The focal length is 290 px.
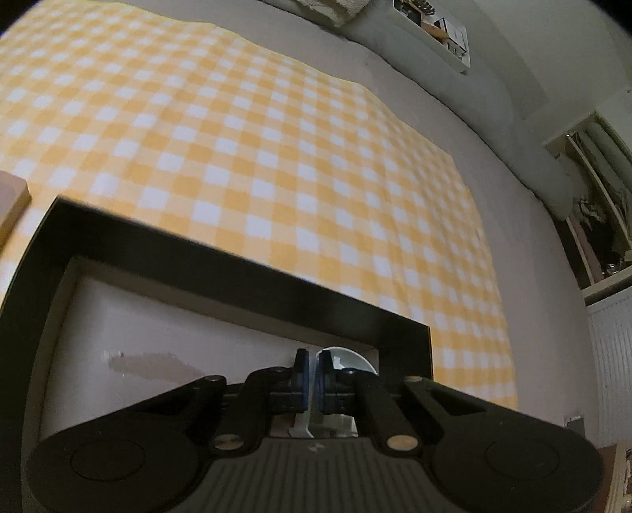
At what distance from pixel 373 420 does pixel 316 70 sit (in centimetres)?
47.5

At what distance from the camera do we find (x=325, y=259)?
0.750ft

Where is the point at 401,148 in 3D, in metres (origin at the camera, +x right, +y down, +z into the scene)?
(0.126, -0.204, 0.385)

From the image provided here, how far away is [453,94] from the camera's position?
696mm

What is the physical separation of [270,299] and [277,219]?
0.092m

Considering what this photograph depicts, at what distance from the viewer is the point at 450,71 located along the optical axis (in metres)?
0.643

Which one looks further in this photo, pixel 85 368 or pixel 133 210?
pixel 133 210

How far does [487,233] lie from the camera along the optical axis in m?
0.470

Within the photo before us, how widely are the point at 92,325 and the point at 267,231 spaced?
0.136 m

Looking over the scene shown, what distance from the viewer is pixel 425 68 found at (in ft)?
2.073

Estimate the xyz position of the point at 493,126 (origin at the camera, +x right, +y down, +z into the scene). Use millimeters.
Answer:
(611, -558, 769)

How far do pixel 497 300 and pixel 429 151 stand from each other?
11.23 inches

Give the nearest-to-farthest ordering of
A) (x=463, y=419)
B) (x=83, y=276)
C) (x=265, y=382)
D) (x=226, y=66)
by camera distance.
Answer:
(x=463, y=419) < (x=265, y=382) < (x=83, y=276) < (x=226, y=66)

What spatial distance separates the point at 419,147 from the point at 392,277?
0.307 m

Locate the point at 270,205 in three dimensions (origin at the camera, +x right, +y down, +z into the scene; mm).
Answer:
(-36, -64, 223)

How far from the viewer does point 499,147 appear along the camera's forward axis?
0.825m

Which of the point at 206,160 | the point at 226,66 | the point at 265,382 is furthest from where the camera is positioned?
the point at 226,66

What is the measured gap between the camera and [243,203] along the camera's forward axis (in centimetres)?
21.0

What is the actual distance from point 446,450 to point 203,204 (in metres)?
0.201

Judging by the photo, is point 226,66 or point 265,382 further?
point 226,66

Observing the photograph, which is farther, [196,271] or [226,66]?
[226,66]

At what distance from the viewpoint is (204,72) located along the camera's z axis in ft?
0.807

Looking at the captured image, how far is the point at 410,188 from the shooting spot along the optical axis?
346mm
